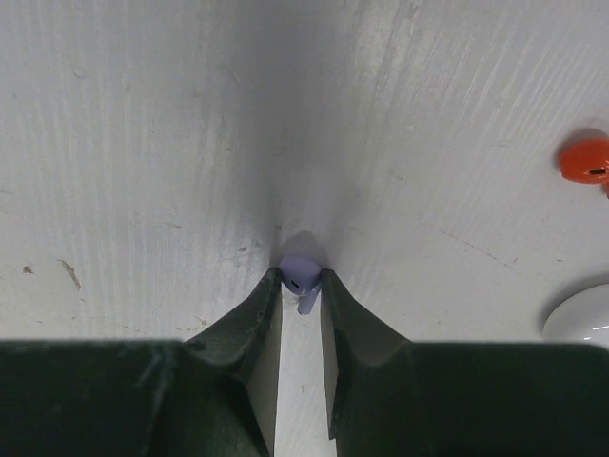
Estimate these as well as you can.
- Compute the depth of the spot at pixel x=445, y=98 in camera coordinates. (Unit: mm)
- approximately 110 millimetres
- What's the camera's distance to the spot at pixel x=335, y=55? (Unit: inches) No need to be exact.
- approximately 4 inches
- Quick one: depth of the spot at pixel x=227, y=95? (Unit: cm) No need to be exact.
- approximately 11 centimetres
